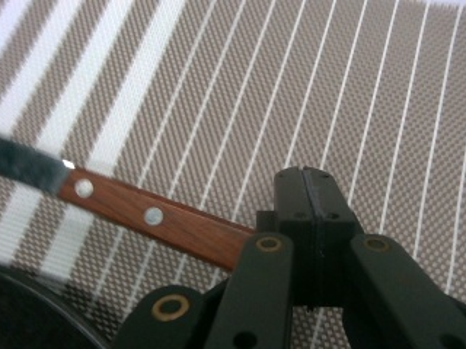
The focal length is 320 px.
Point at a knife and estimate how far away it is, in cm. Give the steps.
Pixel: (195, 231)
Opposite edges: (95, 213), (109, 177)
Apparent span = √((109 − 95)² + (213 − 177)²) = 39 px
Real span ≈ 1.3 cm
Distance = focal length × real span / apparent span = 320 × 1.3 / 39 = 10.7 cm
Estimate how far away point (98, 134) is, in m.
0.125
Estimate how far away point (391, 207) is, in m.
0.115
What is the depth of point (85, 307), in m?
0.110
